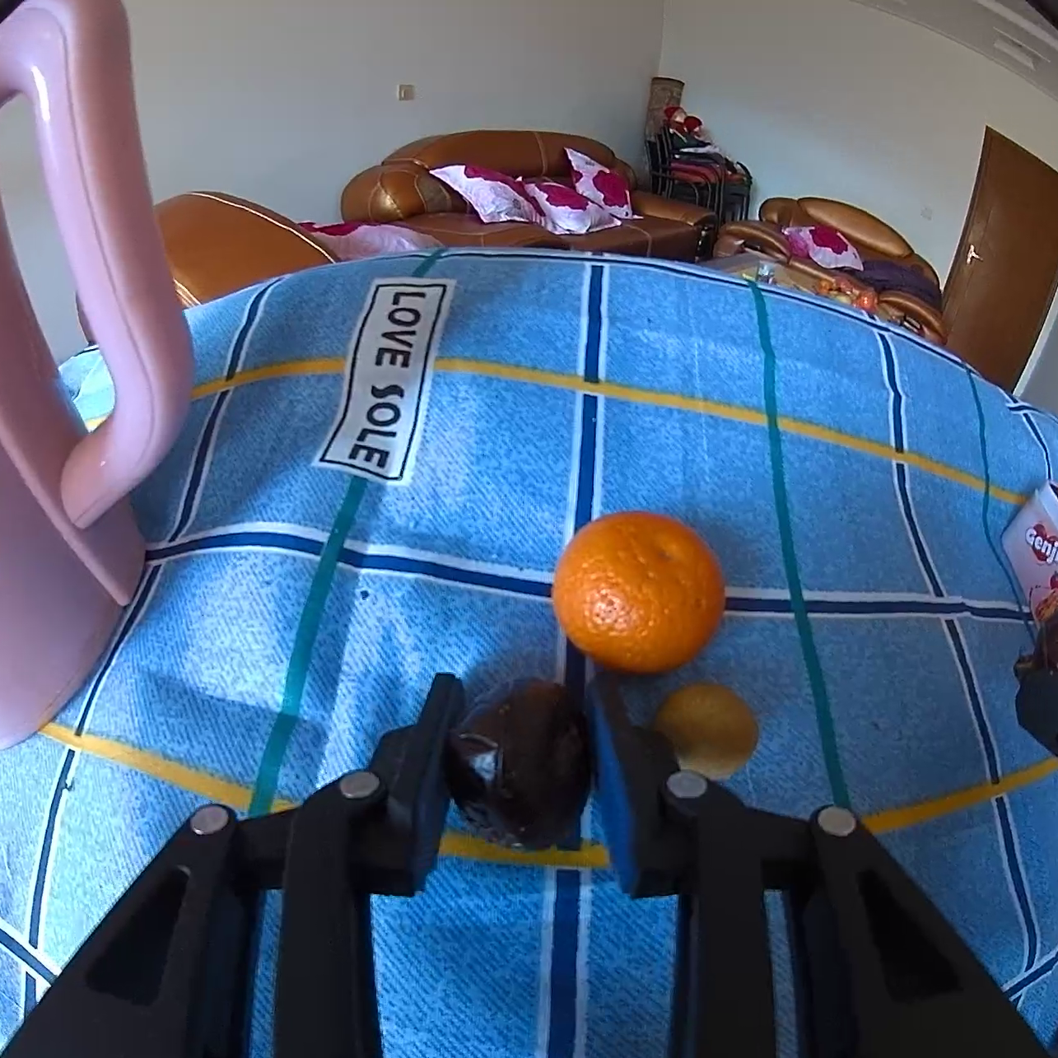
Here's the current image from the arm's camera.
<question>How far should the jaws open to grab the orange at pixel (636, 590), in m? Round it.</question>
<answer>0.05 m, roughly.</answer>
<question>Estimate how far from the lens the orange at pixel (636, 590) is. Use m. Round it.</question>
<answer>The depth is 0.12 m.</answer>
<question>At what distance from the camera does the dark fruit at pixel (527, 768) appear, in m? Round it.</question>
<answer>The camera is 0.09 m from the dark fruit at pixel (527, 768).</answer>
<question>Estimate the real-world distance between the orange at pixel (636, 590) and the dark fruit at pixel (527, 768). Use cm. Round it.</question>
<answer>approx 5 cm</answer>
